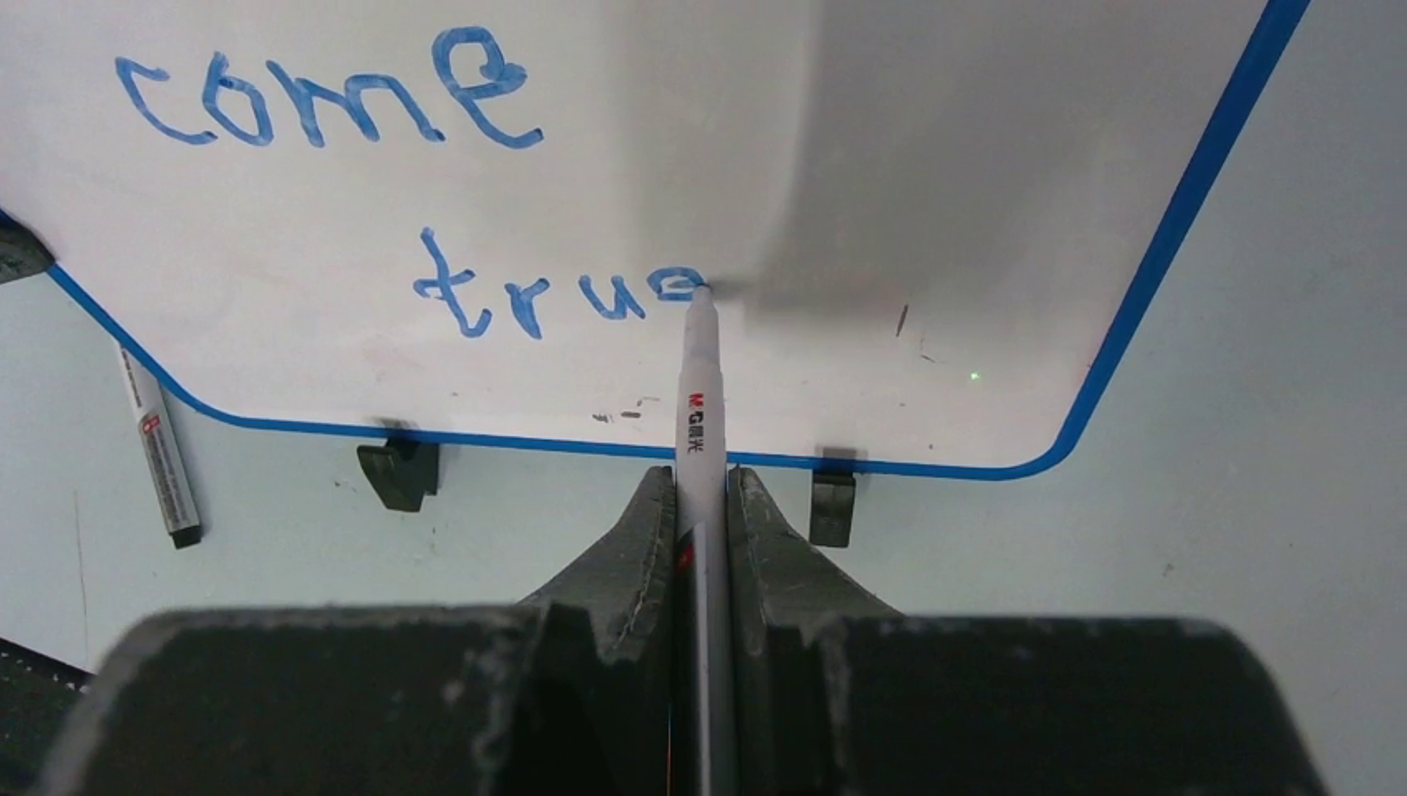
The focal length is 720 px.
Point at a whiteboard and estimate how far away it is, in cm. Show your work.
Pixel: (389, 208)
Endpoints: (45, 238), (1180, 238)
Size in pixels = 1180 - 45 = 1135 px
Actual size ≈ 29.0 cm
Distance = focal length · actual size / size in pixels = 720 · 29.0 / 1135 = 18.4 cm
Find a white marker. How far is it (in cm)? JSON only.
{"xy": [178, 485], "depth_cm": 28.7}
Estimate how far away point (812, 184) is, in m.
0.152
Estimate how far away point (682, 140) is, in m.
0.148
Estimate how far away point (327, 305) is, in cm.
20.5
